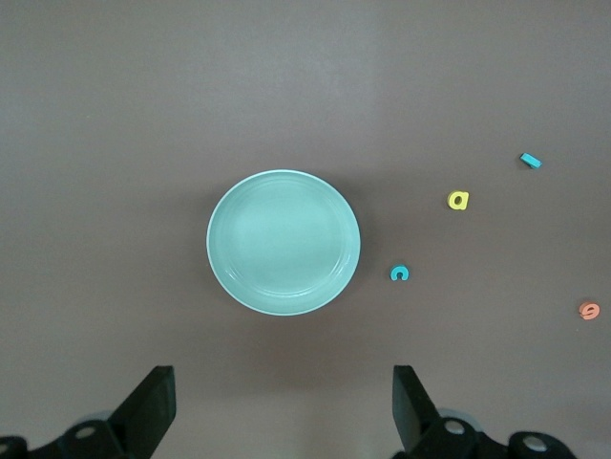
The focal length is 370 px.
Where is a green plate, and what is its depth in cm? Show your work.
Pixel: (283, 241)
Edges: (207, 242), (359, 242)
Apparent size = 359 − 207 = 152 px
Real size ≈ 19.5 cm
Distance from the camera = focal length × real size / apparent size = 370 × 19.5 / 152 = 47.5 cm
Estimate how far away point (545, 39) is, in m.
0.442
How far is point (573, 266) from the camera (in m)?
0.525
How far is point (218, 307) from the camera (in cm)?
52.4
